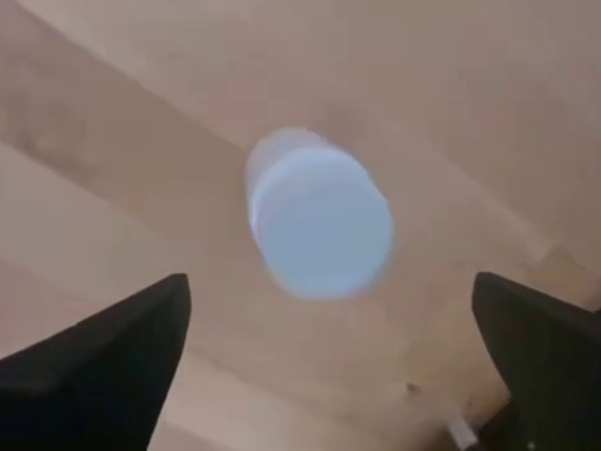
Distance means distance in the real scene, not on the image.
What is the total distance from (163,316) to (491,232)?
0.551 feet

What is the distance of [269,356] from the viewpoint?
0.672 feet

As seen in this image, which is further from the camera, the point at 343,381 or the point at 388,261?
the point at 343,381

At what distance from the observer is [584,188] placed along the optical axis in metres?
0.200

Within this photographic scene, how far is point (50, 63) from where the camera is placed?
0.467 ft

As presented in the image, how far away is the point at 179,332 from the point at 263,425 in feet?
0.498

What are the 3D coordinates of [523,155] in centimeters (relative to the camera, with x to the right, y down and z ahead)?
(10.2, -3.2, 18.8)

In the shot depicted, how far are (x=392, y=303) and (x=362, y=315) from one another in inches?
0.64

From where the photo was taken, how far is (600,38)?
173 millimetres

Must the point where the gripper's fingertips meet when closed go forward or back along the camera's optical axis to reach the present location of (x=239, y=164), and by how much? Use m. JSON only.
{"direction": "forward", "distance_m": 0.058}

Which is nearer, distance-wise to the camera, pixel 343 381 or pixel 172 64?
pixel 172 64

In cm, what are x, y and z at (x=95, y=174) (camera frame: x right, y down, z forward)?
(-8.2, -2.0, 15.9)

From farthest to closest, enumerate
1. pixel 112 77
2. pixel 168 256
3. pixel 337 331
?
pixel 337 331 > pixel 168 256 > pixel 112 77

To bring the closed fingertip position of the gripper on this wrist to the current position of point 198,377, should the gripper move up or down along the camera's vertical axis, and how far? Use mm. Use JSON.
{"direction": "down", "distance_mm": 58}

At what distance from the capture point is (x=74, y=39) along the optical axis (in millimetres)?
141

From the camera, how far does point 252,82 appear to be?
0.157m

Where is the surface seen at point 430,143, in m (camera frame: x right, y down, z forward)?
(0.056, -0.036, 0.178)

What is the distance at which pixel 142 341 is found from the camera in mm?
76

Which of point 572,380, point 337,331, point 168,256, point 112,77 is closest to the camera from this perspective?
point 572,380

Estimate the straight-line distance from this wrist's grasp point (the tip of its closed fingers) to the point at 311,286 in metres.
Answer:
0.008

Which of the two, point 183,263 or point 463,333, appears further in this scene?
point 463,333

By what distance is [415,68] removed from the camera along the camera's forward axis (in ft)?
0.542

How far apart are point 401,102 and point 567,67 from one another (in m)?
0.075

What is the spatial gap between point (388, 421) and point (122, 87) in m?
0.221

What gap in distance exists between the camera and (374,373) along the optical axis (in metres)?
0.220

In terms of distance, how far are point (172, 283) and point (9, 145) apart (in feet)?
0.356

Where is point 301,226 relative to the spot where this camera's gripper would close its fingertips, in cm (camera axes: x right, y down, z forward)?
(-0.7, -1.9, 0.1)
